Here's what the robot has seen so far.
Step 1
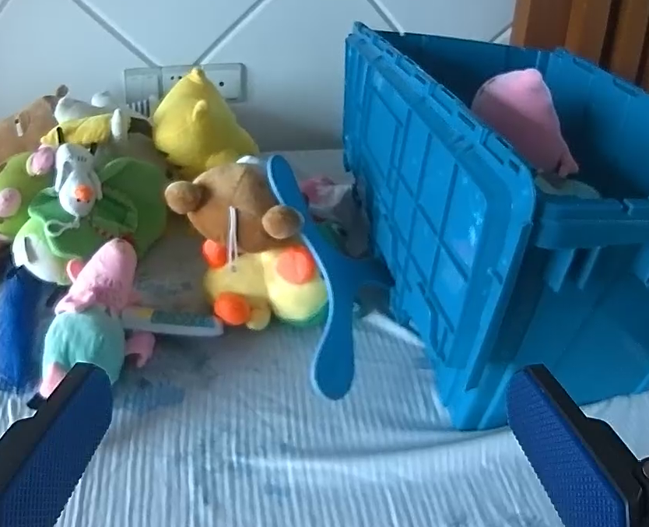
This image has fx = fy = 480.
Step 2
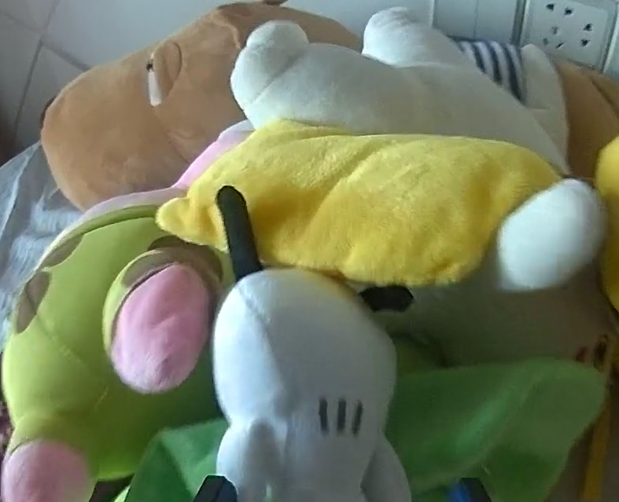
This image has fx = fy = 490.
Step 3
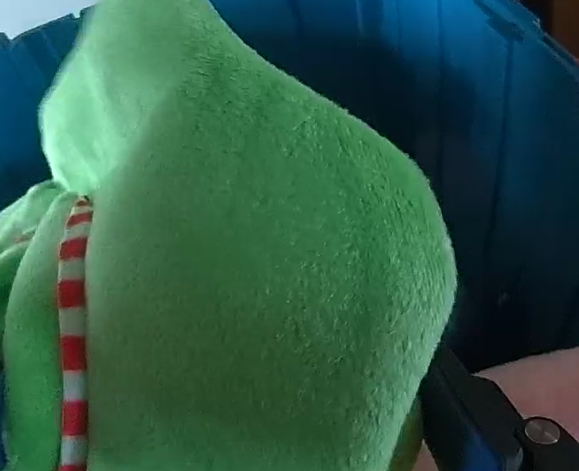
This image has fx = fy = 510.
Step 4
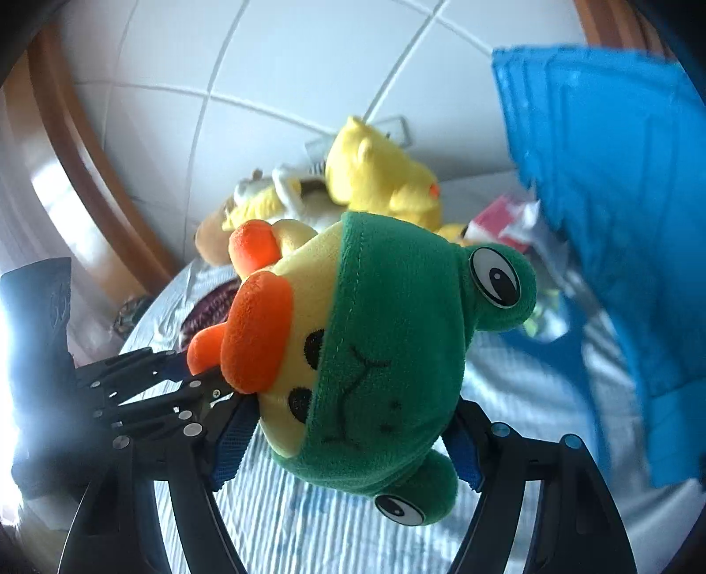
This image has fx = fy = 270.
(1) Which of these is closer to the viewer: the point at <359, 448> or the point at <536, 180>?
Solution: point at <359, 448>
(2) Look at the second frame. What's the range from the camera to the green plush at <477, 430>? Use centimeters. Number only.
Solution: 13.5
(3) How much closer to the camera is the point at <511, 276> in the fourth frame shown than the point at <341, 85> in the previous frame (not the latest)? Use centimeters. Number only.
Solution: 42.8
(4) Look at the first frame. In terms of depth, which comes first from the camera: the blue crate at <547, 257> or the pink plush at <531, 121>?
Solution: blue crate
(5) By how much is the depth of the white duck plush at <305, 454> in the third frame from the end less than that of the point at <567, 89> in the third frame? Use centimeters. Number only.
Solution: 9.8
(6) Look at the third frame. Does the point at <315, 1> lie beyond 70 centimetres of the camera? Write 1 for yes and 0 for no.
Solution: 0
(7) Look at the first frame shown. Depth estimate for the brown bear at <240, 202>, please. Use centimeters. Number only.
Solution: 48.9
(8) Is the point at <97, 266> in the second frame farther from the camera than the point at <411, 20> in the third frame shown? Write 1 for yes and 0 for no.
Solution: 0
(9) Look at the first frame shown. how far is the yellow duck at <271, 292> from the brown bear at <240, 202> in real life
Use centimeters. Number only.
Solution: 11.8
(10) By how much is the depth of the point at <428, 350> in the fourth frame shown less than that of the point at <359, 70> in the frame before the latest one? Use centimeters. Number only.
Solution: 42.8
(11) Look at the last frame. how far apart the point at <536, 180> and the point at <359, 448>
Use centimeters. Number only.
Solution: 39.7
